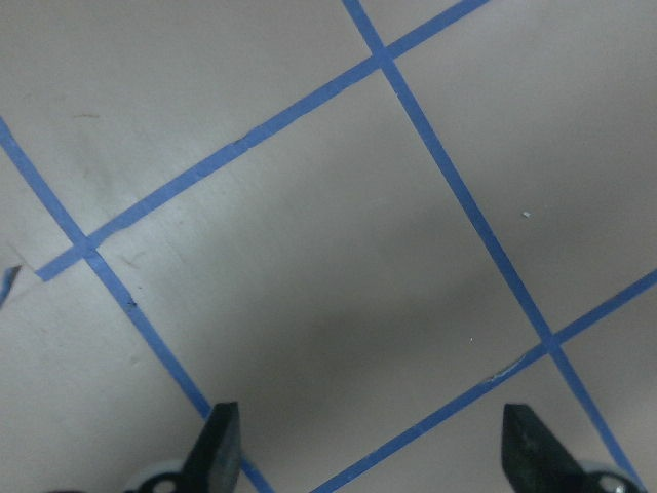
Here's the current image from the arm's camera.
For this image, determine the depth of pixel <147, 195>.
[a] 323 mm
[b] 212 mm
[a]
For this image, determine the depth of pixel <378, 388>.
[a] 349 mm
[b] 763 mm
[a]
For this image, determine the depth of pixel <21, 57>.
[a] 1651 mm
[b] 308 mm
[c] 943 mm
[d] 539 mm
[b]
For this image, determine the depth of pixel <379, 373>.
[a] 348 mm
[b] 624 mm
[a]
For this image, determine the depth of pixel <164, 286>.
[a] 213 mm
[b] 331 mm
[c] 137 mm
[b]
For this image, determine the depth of pixel <149, 349>.
[a] 335 mm
[b] 597 mm
[c] 1063 mm
[a]
please estimate depth for pixel <576, 302>
[a] 353 mm
[b] 250 mm
[c] 499 mm
[a]
How far would I have to move to get from pixel <379, 373> to pixel <21, 57> in a straight line?
[a] 323 mm
[b] 708 mm
[a]
